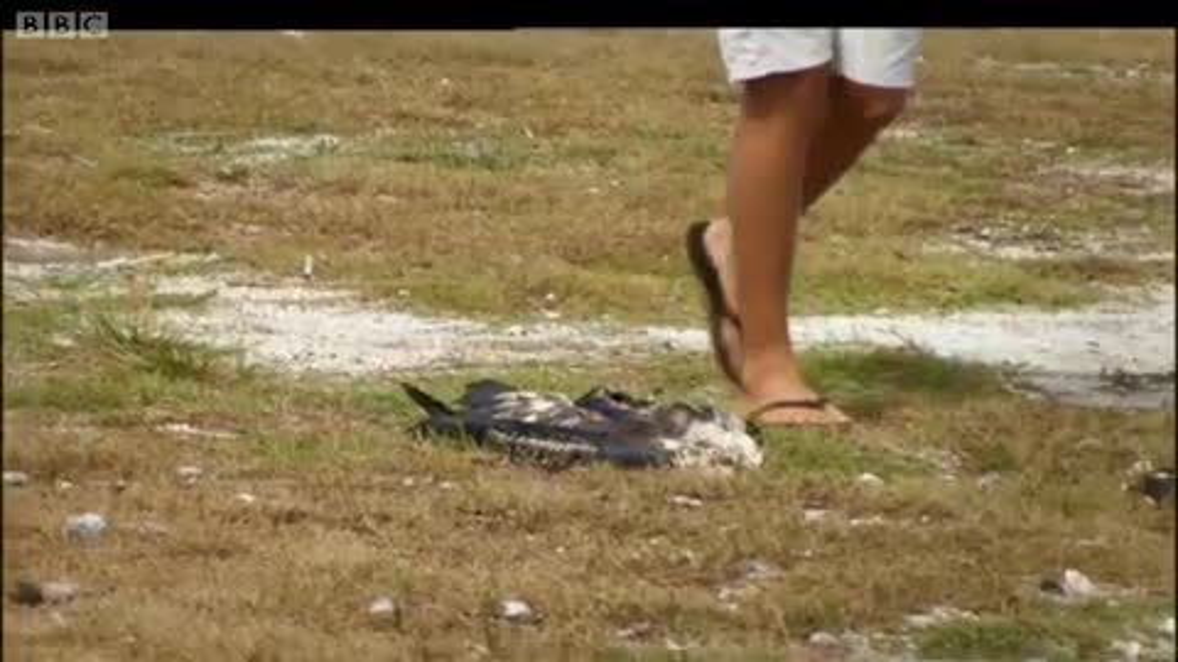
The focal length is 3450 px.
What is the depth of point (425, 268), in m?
5.47
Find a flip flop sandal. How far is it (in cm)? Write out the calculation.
Location: (712, 300)
Edge pixels: (693, 224), (735, 383)
Apparent span = √((735 - 693)² + (383 - 224)²) = 164 px
Actual span ≈ 22.9 cm
Distance from the camera = focal length × actual span / apparent span = 3450 × 22.9 / 164 = 481.7 cm
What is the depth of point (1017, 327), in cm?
493.7
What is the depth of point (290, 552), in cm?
465.4
